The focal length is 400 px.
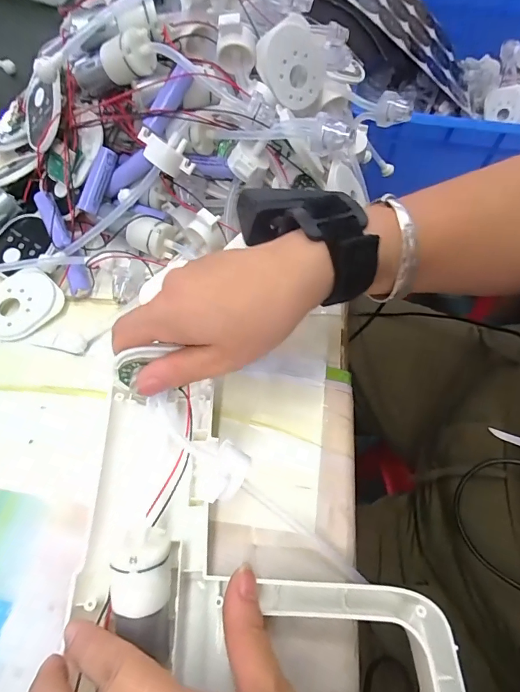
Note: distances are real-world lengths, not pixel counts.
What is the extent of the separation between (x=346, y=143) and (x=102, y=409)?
0.231 metres

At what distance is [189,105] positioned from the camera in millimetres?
291

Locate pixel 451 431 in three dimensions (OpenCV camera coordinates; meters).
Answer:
(0.165, 0.074, 0.346)

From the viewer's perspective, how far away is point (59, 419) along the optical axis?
0.863 feet

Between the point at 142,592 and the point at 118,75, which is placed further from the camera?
the point at 118,75

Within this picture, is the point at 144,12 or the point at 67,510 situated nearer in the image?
the point at 67,510

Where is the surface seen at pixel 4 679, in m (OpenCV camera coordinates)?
(-0.125, 0.164, 0.197)

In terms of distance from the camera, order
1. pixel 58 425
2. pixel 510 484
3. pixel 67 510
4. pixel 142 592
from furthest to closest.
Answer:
pixel 510 484 → pixel 58 425 → pixel 67 510 → pixel 142 592

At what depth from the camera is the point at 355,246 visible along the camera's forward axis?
0.638 ft

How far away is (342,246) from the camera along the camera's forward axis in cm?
19.5

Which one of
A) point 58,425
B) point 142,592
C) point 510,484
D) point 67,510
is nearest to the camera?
point 142,592

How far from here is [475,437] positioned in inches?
12.74

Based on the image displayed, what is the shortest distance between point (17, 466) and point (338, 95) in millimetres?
362

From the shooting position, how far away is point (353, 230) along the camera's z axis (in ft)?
0.650

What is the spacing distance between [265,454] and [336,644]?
0.103 metres

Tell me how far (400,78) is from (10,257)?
2.095 ft

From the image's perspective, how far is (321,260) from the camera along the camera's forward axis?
199 mm

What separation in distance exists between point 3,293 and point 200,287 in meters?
0.184

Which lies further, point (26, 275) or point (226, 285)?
point (26, 275)

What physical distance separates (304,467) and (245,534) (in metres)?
0.052

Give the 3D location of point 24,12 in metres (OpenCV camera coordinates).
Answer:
(-0.345, -0.491, 0.589)

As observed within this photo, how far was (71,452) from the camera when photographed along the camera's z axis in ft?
0.834

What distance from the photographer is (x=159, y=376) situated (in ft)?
0.697
